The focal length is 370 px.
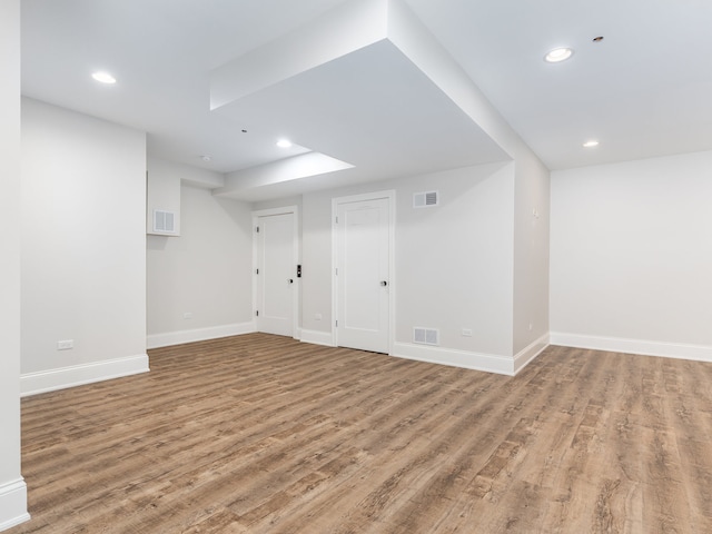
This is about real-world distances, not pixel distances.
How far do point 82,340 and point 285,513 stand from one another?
3.24 meters

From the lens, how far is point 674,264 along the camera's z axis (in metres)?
5.06

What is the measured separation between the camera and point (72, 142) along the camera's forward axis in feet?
12.3

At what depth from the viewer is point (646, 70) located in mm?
2889

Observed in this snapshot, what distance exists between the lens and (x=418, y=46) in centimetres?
230

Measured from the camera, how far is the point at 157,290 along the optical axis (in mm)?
5668

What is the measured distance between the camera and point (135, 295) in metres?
4.22

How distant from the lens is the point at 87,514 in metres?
1.79

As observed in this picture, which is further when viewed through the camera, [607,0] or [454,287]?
[454,287]

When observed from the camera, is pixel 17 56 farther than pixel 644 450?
No

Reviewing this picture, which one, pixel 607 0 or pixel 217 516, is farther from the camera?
pixel 607 0

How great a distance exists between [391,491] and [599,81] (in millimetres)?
3486

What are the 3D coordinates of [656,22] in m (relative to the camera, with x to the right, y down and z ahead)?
(1.91, -1.55, 2.33)

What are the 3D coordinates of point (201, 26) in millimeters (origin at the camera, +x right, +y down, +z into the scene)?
(-1013, -1583, 2418)

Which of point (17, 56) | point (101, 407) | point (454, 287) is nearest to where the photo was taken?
point (17, 56)

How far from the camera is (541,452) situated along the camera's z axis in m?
2.45

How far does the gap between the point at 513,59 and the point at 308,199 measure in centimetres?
397

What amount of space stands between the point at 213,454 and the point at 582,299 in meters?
5.55

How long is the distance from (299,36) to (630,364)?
5273 mm

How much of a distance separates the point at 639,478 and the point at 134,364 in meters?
4.66

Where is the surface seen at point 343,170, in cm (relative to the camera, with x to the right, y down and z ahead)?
(-17, -125, 476)

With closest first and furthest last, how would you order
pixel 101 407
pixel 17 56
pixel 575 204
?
1. pixel 17 56
2. pixel 101 407
3. pixel 575 204

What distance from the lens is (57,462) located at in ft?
7.50
